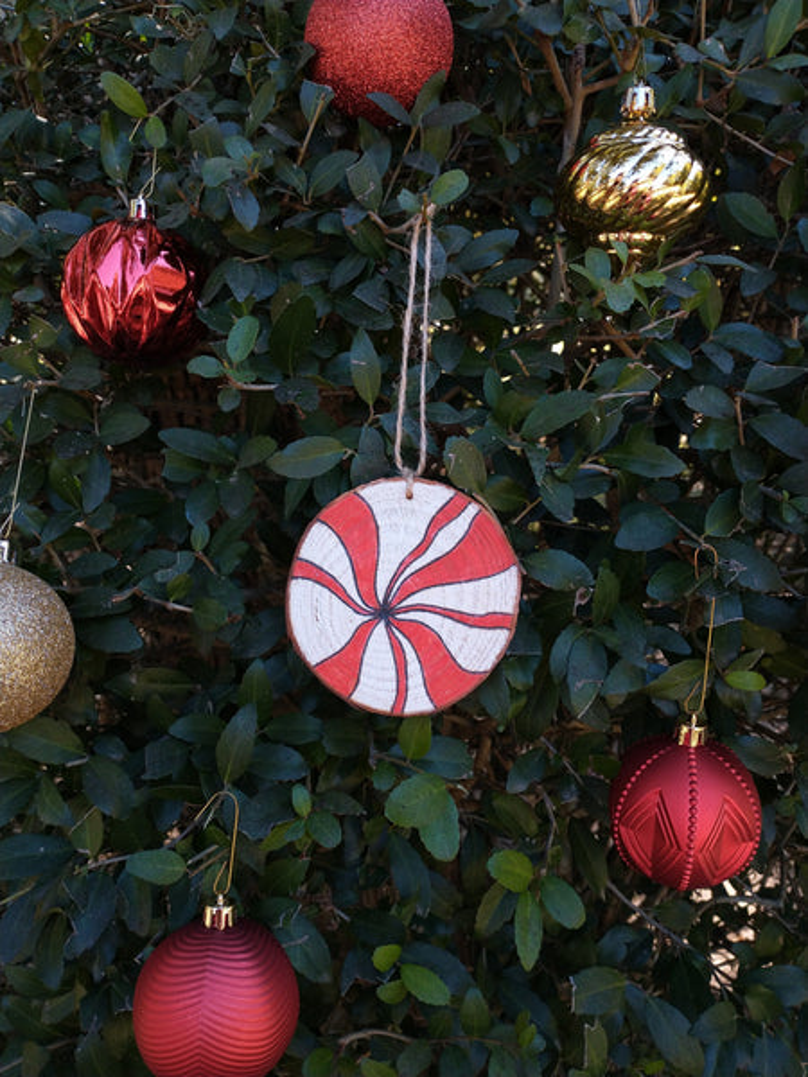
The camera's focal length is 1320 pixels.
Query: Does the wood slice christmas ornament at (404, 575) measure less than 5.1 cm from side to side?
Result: no
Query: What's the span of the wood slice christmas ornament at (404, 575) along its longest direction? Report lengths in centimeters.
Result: 20.5
